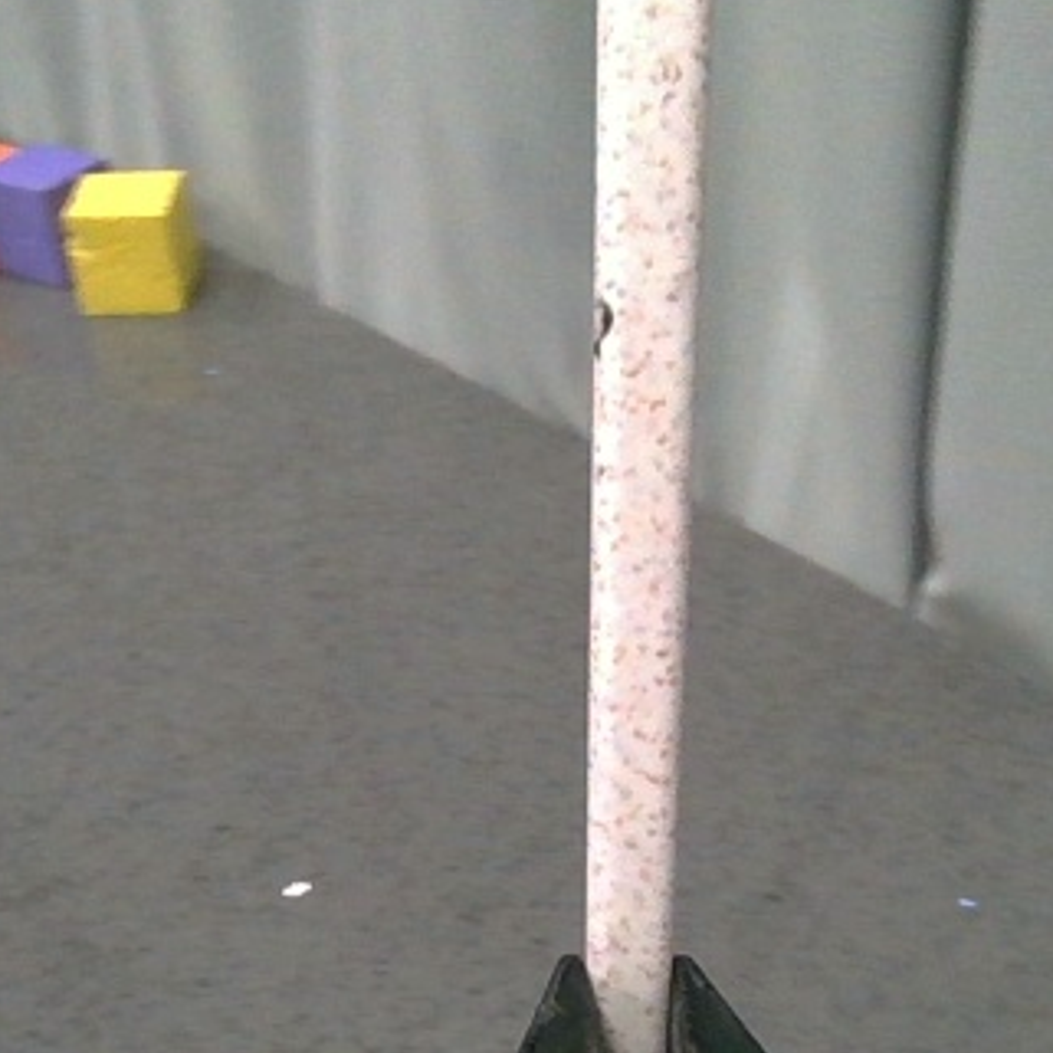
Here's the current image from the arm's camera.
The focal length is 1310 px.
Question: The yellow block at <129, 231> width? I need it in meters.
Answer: 0.074 meters

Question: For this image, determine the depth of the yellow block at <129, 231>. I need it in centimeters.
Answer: 73.2 centimeters

